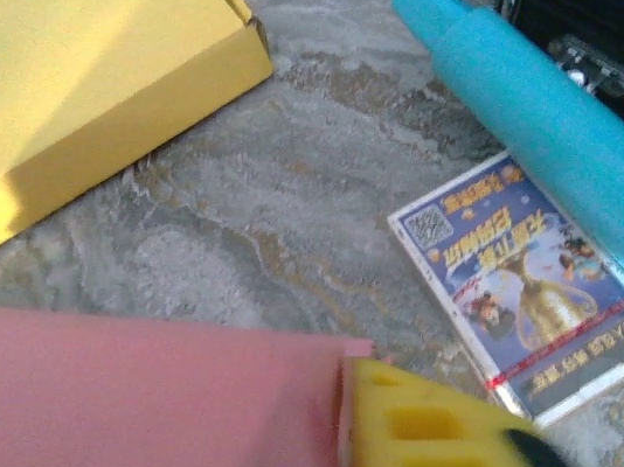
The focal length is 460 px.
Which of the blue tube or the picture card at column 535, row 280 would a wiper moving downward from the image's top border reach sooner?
the blue tube
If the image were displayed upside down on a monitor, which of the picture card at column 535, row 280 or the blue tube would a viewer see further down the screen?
the blue tube
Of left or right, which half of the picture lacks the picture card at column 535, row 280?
left
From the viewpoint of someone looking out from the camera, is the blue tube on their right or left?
right
